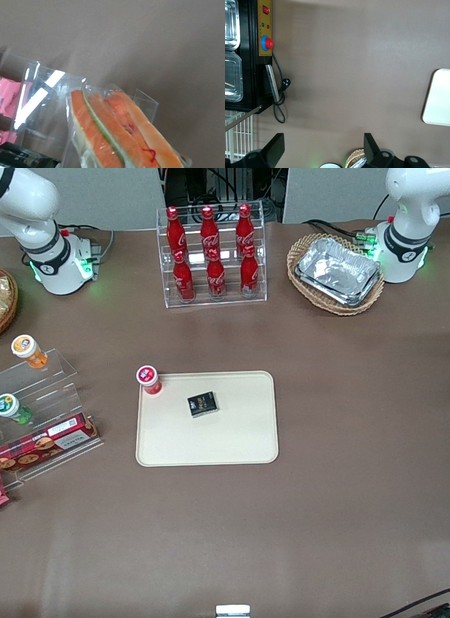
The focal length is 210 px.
hey which is further back, the sandwich seen at column 123, row 147 or the point at column 112, row 75
The point at column 112, row 75
Given the point at column 212, row 106 and the point at column 81, row 143, return the one closer to the camera.
The point at column 81, row 143
how far apart the sandwich seen at column 123, row 147 and the point at column 169, row 49
0.271 m
how far between the point at column 212, row 106 and the point at column 32, row 65
0.318 m
What depth would a depth sensor at the camera report for the point at column 43, row 111?
0.359 m
